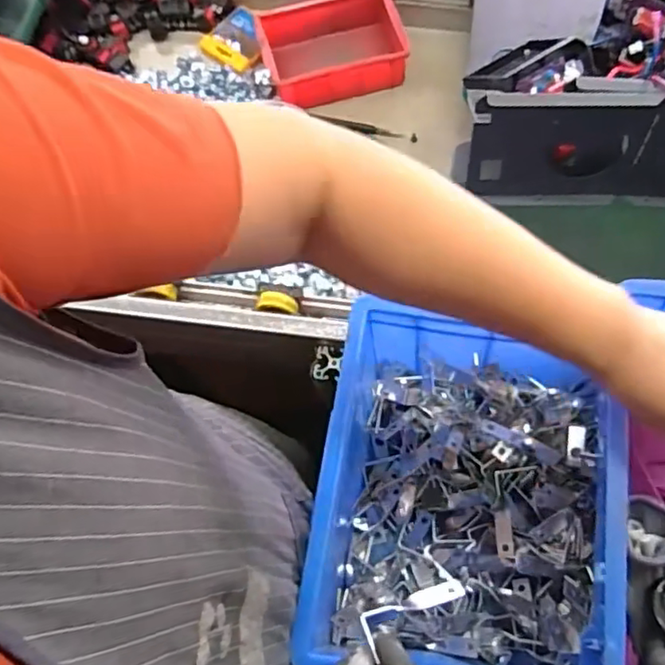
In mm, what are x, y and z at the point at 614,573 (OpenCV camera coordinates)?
(176, 150, 334)

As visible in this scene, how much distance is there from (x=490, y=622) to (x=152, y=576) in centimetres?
36.2

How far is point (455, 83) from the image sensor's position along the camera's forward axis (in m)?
0.942

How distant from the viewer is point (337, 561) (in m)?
0.542

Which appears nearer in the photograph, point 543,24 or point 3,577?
point 3,577

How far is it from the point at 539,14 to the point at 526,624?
30.89 inches

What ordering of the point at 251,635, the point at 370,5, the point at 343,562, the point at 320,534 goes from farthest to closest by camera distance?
the point at 370,5 > the point at 343,562 > the point at 320,534 > the point at 251,635

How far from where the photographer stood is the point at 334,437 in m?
0.475

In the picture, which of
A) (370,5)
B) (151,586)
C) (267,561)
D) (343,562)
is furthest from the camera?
(370,5)

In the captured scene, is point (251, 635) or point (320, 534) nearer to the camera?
point (251, 635)

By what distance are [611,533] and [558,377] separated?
0.222 metres

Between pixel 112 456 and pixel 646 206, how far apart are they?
26.13 inches

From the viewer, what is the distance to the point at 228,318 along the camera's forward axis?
0.685 m

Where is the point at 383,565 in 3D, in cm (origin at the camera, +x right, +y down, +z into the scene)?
(4.9, 22.1, 53.6)

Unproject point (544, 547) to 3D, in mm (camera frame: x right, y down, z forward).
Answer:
(194, 198, 502)

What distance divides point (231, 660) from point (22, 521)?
164 mm

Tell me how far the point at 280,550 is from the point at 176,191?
26.5 cm

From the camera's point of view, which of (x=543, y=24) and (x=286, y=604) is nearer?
(x=286, y=604)

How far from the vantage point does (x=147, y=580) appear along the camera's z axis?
0.828 feet

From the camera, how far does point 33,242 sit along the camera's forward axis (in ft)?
0.734

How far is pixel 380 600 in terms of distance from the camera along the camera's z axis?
50.7 cm

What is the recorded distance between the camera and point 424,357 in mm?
542

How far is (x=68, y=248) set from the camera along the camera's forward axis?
23.4 cm
